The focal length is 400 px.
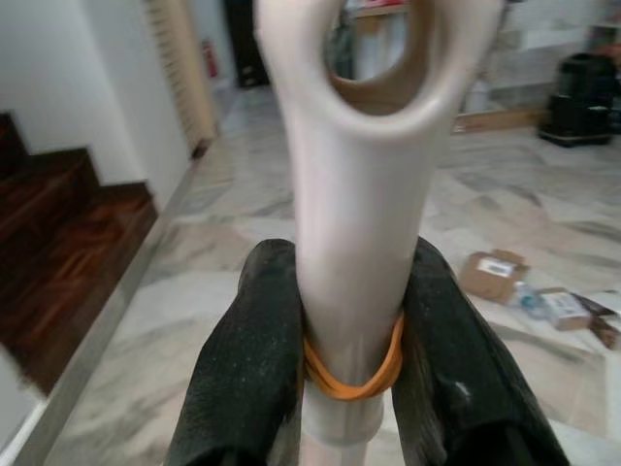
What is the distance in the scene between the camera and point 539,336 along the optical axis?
1.026 metres

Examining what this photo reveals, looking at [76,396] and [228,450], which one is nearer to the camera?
[228,450]

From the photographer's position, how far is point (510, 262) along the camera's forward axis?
126.1 cm

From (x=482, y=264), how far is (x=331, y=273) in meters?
1.330

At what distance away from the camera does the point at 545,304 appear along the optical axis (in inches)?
43.39

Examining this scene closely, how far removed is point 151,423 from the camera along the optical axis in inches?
37.84

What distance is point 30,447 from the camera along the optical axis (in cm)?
88.2

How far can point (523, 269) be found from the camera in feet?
4.038

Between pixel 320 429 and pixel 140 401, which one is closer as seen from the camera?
pixel 320 429

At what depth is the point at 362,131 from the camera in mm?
75

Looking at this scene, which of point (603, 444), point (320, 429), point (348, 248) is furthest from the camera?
point (603, 444)

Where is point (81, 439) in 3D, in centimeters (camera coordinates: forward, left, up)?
(94.9, 56.0, -50.0)

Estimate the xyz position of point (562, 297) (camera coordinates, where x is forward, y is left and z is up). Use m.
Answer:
(1.098, -0.684, -0.184)

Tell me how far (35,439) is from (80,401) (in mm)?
145

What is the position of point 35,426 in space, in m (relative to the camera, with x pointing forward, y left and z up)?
(0.897, 0.633, -0.443)

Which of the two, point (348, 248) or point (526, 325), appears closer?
point (348, 248)

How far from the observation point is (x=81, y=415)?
1007 millimetres

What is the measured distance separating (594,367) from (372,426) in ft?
3.568

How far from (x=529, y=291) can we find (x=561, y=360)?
0.228 m

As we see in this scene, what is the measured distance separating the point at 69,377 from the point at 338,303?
1203mm

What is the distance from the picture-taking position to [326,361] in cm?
7.5

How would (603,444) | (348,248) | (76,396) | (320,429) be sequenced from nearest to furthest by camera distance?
(348,248) < (320,429) < (603,444) < (76,396)
